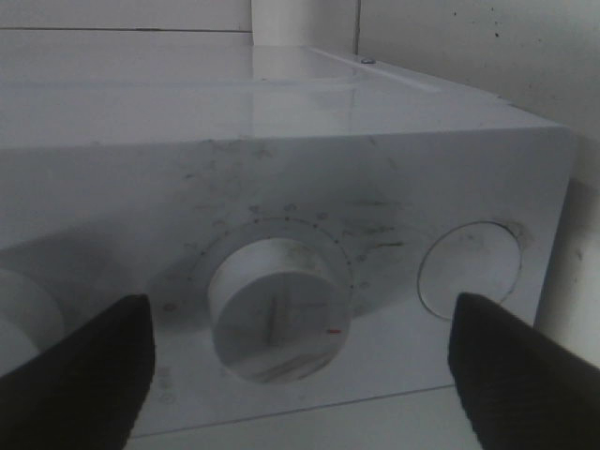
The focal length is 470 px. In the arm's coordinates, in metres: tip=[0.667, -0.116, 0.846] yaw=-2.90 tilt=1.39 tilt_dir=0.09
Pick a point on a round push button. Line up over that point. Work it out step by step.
Round push button: pixel (469, 267)
Going straight down, the gripper lands at: (300, 327)
Offset right in the picture ≈ -0.017 m, ignoring height (the point only appears right of the landing spot because of the viewpoint)
Offset up in the picture ≈ 0.006 m
Picture right, in the arm's axes = (cos(yaw), sin(yaw)) = (cos(-2.90), sin(-2.90)) = (-0.971, -0.239)
Picture up, in the arm's axes = (-sin(yaw), cos(yaw)) = (0.239, -0.971)
Move = offset right × picture right + offset up × picture up = -0.017 × (-0.971, -0.239) + 0.006 × (0.239, -0.971) = (0.018, -0.002) m
Target = tip + move = (0.667, -0.116) + (0.018, -0.002) = (0.685, -0.118) m
Distance to move = √(0.018² + (-0.002)²) = 0.018 m
Lined up to begin with (within 0.02 m)? 0.018 < 0.02, so yes
